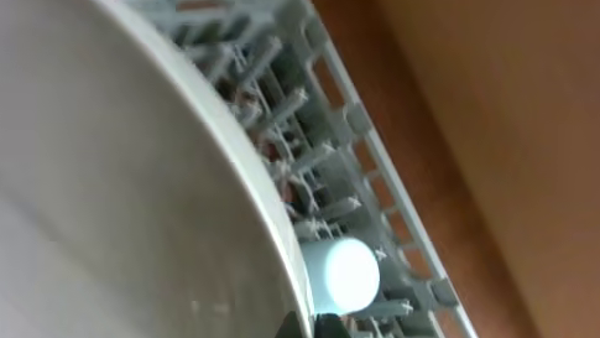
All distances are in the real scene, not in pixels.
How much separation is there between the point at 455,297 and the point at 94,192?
36.6 cm

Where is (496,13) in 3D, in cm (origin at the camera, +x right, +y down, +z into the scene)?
(25.4, -20.1, 51.7)

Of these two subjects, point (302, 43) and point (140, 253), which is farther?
point (302, 43)

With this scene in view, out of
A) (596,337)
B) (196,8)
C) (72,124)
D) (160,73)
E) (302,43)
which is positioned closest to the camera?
(160,73)

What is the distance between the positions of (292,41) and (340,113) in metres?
0.094

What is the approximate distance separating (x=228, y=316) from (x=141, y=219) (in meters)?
0.036

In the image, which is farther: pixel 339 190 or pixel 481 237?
pixel 481 237

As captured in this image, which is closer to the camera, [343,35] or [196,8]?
[196,8]

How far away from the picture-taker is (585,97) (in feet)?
1.517

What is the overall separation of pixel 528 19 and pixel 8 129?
550mm

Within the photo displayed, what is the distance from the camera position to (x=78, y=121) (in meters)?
0.103

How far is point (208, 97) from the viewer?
85mm

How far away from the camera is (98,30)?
8.4 centimetres

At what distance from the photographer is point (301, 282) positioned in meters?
0.096

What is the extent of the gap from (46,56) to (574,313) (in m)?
0.674

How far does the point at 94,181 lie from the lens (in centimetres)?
11.1

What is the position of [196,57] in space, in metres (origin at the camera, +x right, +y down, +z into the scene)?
(-0.101, -0.108, 0.399)

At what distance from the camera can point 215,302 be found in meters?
0.112

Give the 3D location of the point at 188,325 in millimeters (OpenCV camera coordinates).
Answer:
(-33, 47, 119)

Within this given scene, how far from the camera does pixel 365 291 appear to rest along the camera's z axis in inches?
12.64

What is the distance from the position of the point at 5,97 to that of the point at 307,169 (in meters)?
0.356

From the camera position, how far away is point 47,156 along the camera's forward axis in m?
0.111

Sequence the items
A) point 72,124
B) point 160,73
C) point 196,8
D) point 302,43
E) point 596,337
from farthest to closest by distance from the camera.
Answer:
point 596,337
point 302,43
point 196,8
point 72,124
point 160,73
